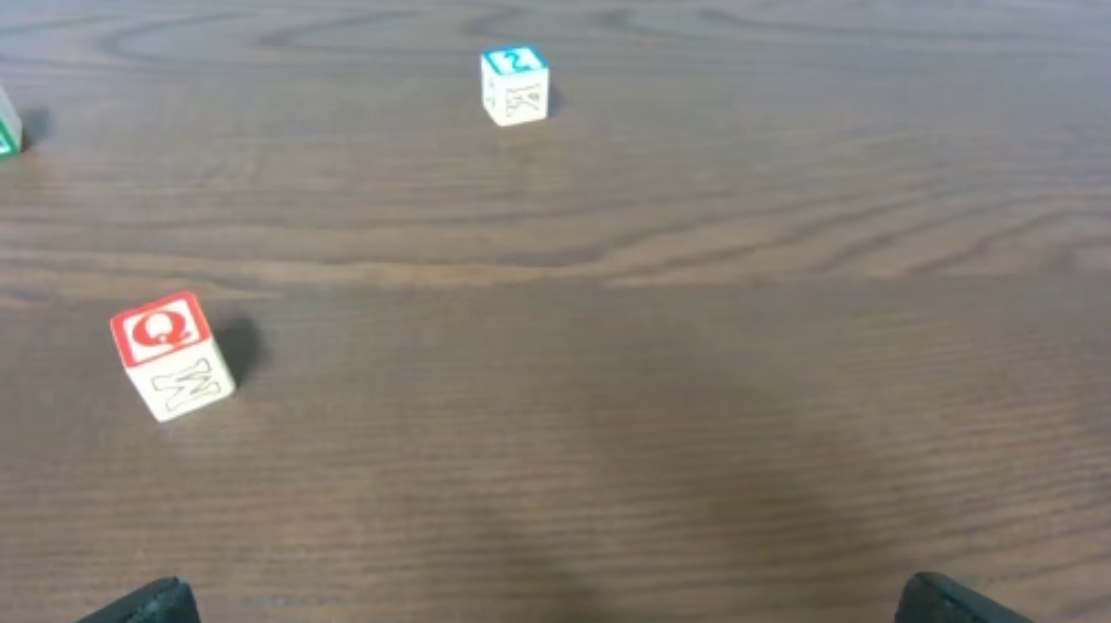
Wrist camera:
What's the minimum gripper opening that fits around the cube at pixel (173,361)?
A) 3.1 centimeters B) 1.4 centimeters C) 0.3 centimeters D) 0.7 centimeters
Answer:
A
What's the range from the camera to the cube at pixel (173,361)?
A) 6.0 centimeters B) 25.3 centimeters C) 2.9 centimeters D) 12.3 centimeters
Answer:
B
